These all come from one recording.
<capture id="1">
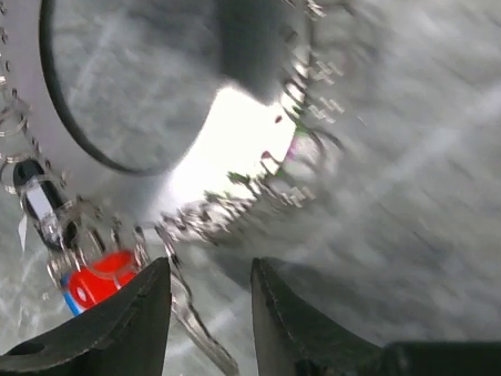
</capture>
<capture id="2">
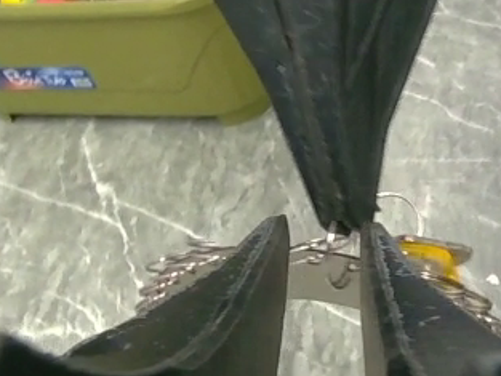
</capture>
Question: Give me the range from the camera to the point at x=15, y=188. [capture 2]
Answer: 0.645 meters

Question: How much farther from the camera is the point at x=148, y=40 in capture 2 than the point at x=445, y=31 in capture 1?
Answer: 0.419 meters

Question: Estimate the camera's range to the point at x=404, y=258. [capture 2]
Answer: 0.114 meters

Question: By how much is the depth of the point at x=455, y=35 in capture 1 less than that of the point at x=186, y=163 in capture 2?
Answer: 0.503 meters

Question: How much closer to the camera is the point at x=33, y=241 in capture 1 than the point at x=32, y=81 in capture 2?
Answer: 0.397 meters

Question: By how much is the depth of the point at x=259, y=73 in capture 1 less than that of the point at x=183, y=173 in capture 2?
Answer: 0.470 meters

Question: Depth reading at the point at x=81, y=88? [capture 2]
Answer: 0.612 meters

